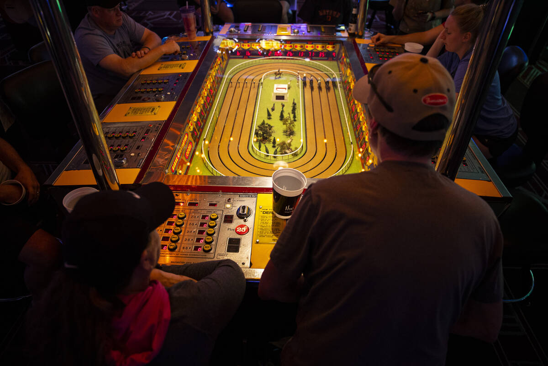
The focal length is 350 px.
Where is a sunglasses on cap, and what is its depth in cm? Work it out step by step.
Location: (375, 88)
Opposite edges: (371, 67), (388, 111)
Size in pixels = √((388 - 371)² + (111 - 67)²) = 47 px
Actual size ≈ 10.5 cm
Distance = focal length × actual size / size in pixels = 350 × 10.5 / 47 = 78.2 cm
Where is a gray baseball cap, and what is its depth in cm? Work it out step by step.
Location: (408, 95)
Opposite edges: (354, 86), (454, 101)
Size in pixels = √((454 - 354)² + (101 - 86)²) = 101 px
Actual size ≈ 20.4 cm
Distance = focal length × actual size / size in pixels = 350 × 20.4 / 101 = 70.7 cm
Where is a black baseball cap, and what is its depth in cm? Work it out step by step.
Location: (113, 233)
Opposite edges: (73, 272), (162, 184)
Size in pixels = √((162 - 73)² + (272 - 184)²) = 125 px
Actual size ≈ 24.4 cm
Distance = focal length × actual size / size in pixels = 350 × 24.4 / 125 = 68.3 cm
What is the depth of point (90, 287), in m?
0.681
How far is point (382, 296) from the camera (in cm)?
66.7
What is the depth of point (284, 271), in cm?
81.0
